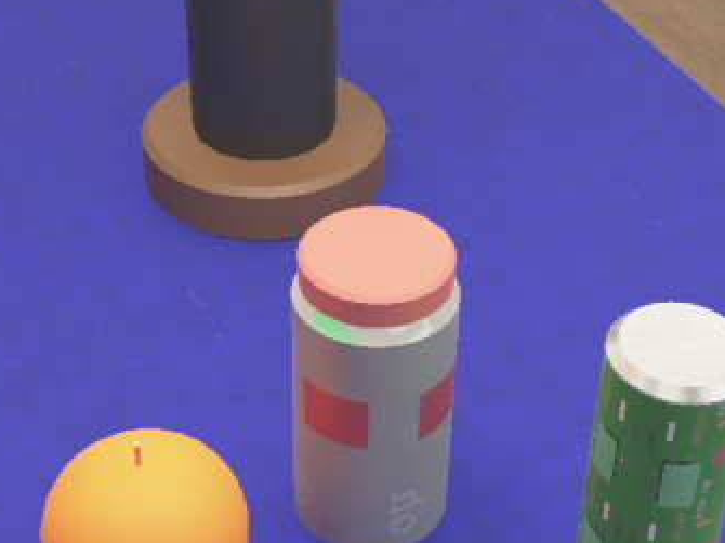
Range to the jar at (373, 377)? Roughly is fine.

56 centimeters

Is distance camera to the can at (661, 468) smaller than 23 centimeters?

no

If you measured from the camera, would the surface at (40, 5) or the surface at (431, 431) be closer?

the surface at (431, 431)

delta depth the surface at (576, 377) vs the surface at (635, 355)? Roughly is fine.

19 centimeters

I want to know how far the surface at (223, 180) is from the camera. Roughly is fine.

77 centimeters

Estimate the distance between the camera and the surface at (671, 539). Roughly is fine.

55 centimeters

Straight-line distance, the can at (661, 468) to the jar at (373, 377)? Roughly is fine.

11 centimeters

